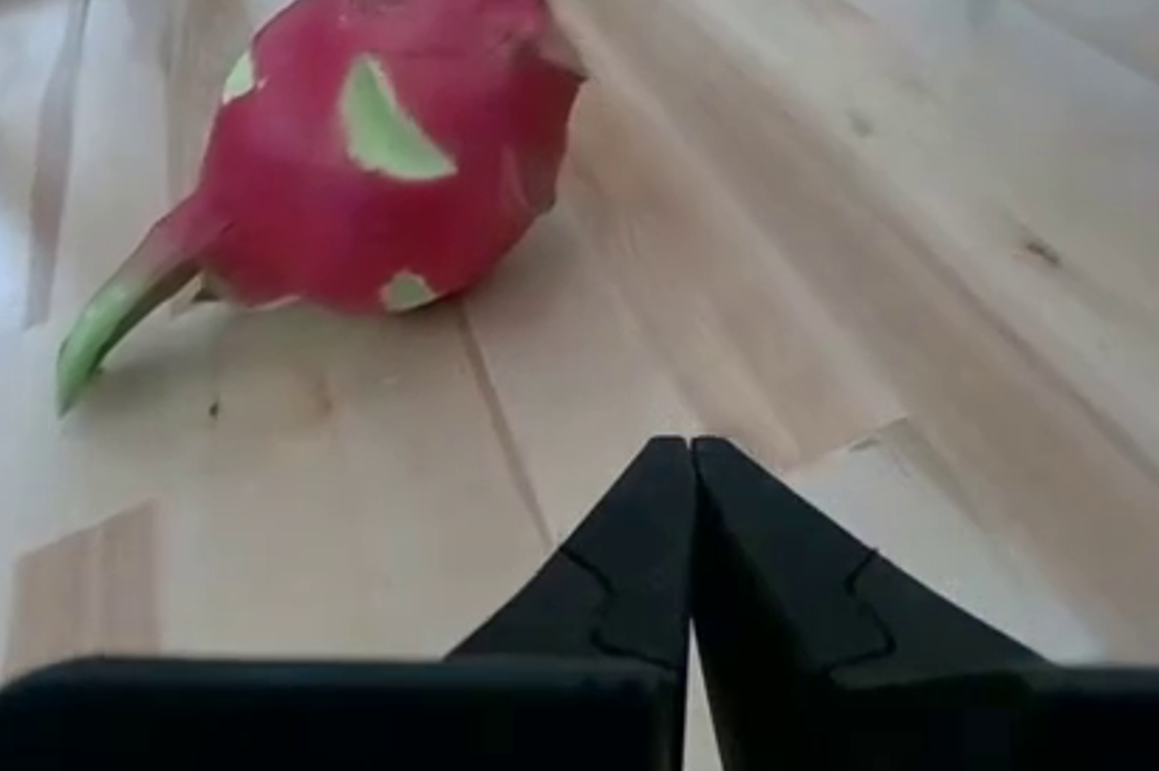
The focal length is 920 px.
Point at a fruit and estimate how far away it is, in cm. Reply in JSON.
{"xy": [385, 148], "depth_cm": 21.6}
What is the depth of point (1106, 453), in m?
0.198
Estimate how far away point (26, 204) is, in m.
0.373
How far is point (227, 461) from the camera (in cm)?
25.0
